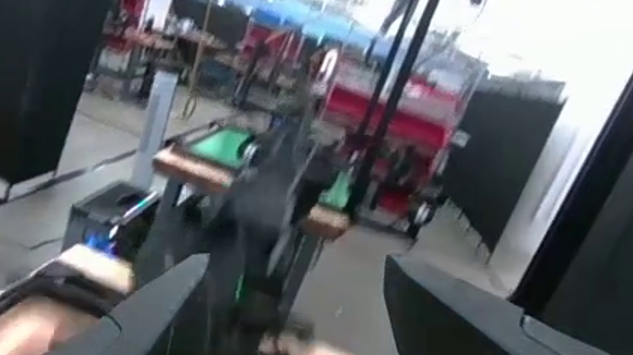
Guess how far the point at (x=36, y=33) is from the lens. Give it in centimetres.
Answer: I'd estimate 270.7 centimetres.
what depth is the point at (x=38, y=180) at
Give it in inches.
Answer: About 129.8 inches.
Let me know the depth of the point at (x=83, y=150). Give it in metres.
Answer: Roughly 4.199 metres.
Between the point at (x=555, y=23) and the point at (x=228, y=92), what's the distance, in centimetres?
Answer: Close to 321.7 centimetres.
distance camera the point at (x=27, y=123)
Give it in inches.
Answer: Approximately 113.5 inches.
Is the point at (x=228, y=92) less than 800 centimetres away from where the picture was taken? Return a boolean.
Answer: true
